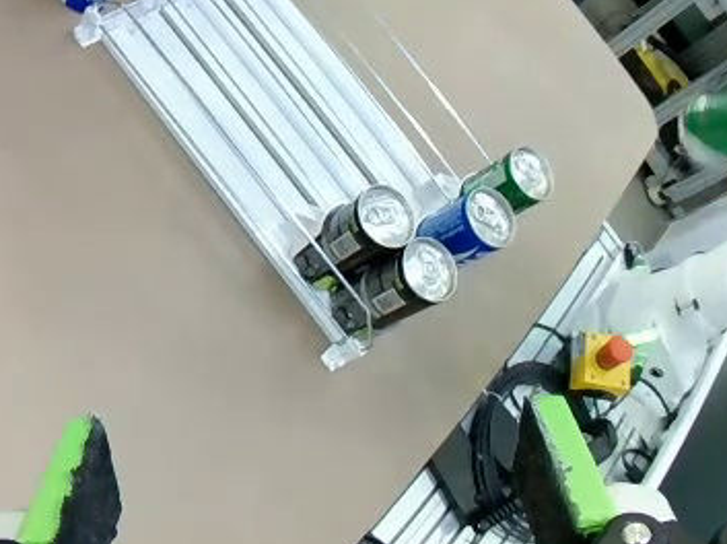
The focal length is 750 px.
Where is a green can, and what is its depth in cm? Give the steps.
Pixel: (522, 176)
Edges: (495, 161), (523, 209)
Apparent size = sqrt((523 - 495)**2 + (209 - 161)**2) = 56 px
Physical size ~ 4.9 cm
Distance from the camera = focal length * physical size / apparent size = 750 * 4.9 / 56 = 65.6 cm
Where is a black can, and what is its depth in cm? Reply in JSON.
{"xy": [371, 227], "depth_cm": 54.9}
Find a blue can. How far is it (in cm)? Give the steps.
Pixel: (476, 223)
Edges: (453, 203), (484, 254)
Apparent size = sqrt((484 - 453)**2 + (254 - 203)**2) = 60 px
Physical size ~ 4.8 cm
Distance from the camera = focal length * physical size / apparent size = 750 * 4.8 / 60 = 60.0 cm
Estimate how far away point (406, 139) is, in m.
0.761
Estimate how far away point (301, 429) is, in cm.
60.5
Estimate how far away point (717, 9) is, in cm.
239.0
